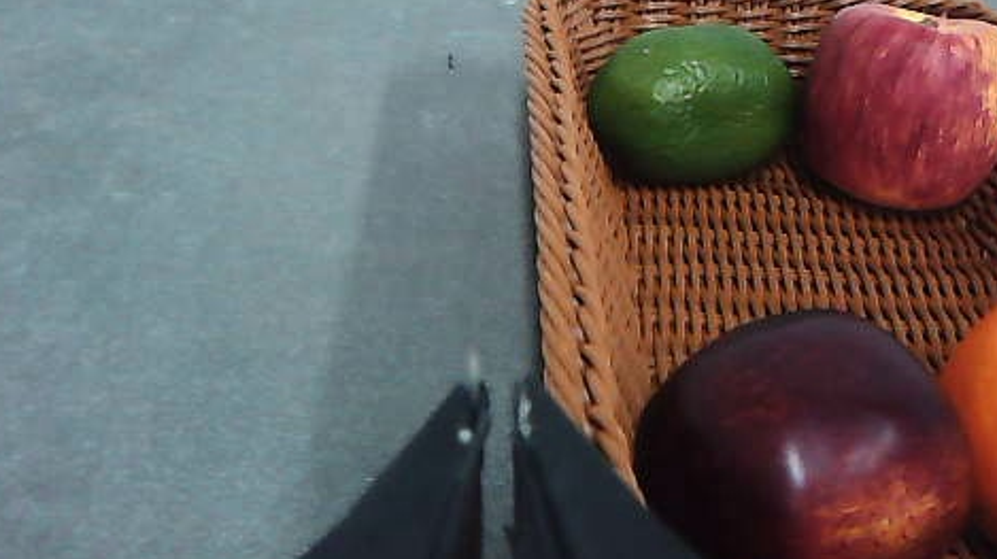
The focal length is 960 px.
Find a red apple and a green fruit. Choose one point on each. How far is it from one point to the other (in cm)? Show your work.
Red apple: pixel (913, 92), depth ~ 32.2 cm
Green fruit: pixel (689, 103), depth ~ 33.6 cm
Offset across the image ~ 7.1 cm
Depth offset = 33.6 - 32.2 = 1.4 cm
Straight-line distance = sqrt(offset across the image**2 + depth offset**2) = sqrt(7.1**2 + 1.4**2) = 7.2 cm
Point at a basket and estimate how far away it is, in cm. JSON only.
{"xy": [647, 268], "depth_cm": 32.4}
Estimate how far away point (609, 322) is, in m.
0.232
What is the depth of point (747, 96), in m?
0.344
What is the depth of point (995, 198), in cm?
35.0
